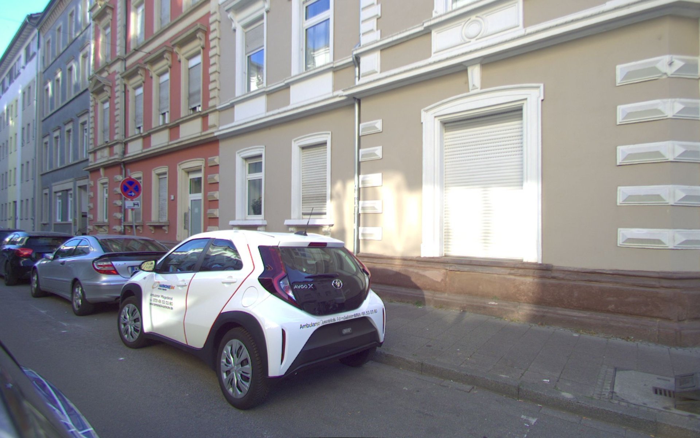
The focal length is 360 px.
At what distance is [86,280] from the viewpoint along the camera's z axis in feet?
20.2

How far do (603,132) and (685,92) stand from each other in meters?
0.92

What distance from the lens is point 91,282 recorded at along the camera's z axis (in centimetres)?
613

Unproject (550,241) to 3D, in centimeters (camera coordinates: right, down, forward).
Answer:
(306, 34, 541)

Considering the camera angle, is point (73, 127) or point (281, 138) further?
point (73, 127)

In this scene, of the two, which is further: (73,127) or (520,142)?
(73,127)

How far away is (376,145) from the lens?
290 inches

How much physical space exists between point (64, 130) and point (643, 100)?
88.0 ft

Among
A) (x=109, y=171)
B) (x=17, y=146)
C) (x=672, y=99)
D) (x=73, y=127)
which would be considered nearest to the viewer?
(x=672, y=99)

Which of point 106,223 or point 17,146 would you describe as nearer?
point 106,223

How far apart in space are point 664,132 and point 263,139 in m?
8.33

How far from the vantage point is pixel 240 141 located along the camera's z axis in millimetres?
10614

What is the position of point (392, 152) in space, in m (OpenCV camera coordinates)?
(0.94, -1.24, 7.13)

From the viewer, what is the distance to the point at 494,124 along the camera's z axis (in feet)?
20.4

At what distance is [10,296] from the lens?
26.6 feet

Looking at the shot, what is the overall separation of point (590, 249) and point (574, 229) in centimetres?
33

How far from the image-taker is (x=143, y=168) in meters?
14.8

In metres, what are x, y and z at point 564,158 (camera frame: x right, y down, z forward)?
(3.20, -0.83, 5.29)

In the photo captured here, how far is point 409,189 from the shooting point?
6.90m

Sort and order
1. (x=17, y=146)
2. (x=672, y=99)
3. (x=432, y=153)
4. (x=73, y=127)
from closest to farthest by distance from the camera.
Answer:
(x=672, y=99), (x=432, y=153), (x=73, y=127), (x=17, y=146)

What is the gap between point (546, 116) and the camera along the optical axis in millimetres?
5479

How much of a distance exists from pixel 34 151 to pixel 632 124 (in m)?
32.9

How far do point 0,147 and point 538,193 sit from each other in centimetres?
4558
